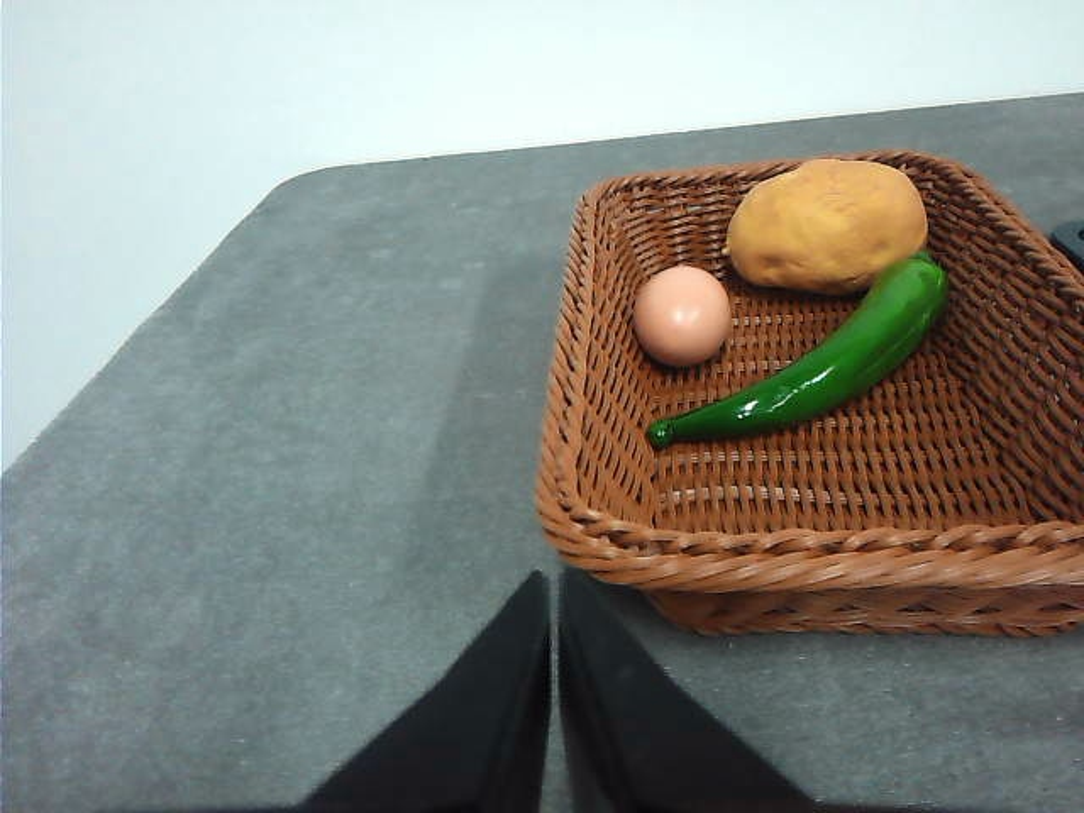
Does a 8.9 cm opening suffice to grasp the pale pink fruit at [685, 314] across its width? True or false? True.
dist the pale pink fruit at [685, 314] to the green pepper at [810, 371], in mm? Roughly 58 mm.
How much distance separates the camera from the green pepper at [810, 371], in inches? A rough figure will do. Roughly 12 in.
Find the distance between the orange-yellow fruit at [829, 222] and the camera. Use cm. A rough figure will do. Roughly 36 cm.
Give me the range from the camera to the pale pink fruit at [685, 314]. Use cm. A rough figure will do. Roughly 33 cm.
